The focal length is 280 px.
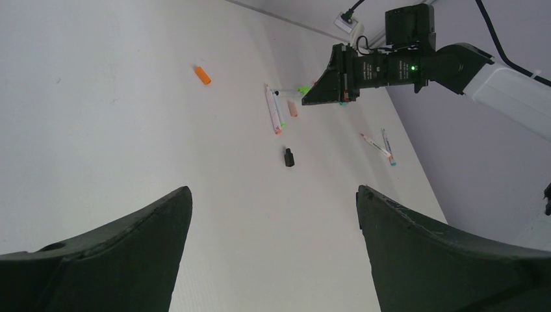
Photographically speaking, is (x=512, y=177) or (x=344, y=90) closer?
(x=344, y=90)

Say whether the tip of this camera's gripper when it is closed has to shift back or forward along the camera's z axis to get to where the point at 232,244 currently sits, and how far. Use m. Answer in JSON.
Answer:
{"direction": "forward", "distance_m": 0.238}

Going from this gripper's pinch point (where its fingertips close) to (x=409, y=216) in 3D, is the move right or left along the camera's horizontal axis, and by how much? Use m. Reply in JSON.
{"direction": "right", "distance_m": 0.048}

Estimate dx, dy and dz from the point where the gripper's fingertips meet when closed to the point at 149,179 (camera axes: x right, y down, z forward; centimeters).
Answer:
(-16.1, 1.1, 20.6)

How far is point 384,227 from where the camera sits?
0.11 m

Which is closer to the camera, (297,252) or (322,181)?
(297,252)

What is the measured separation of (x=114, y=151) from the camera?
0.34 metres

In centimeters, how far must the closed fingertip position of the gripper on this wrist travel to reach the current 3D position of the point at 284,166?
35.6

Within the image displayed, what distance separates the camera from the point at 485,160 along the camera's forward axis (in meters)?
0.77

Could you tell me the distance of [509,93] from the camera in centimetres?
37.5

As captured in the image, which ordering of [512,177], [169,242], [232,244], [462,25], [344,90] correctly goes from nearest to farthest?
[169,242] < [232,244] < [344,90] < [512,177] < [462,25]

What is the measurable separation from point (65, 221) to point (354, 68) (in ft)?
1.50

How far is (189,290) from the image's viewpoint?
33.2cm

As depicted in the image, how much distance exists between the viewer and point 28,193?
0.918 feet

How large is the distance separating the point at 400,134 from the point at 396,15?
0.49 meters

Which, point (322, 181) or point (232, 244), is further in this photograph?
point (322, 181)

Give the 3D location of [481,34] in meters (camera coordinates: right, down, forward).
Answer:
(0.562, -0.336, 0.760)

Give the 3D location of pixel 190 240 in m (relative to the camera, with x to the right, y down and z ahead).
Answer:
(-0.111, 0.107, 0.355)

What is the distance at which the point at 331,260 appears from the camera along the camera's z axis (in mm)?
484

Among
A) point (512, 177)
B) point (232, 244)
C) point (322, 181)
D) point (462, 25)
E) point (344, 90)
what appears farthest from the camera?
point (462, 25)

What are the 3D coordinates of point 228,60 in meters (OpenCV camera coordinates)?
(-0.092, -0.183, 0.528)

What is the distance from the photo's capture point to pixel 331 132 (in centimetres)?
63.2

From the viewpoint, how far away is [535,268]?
0.05 meters

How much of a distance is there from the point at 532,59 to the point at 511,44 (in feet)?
0.21

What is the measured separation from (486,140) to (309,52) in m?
0.55

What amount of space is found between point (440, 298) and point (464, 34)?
95.0 centimetres

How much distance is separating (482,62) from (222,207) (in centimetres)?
41.7
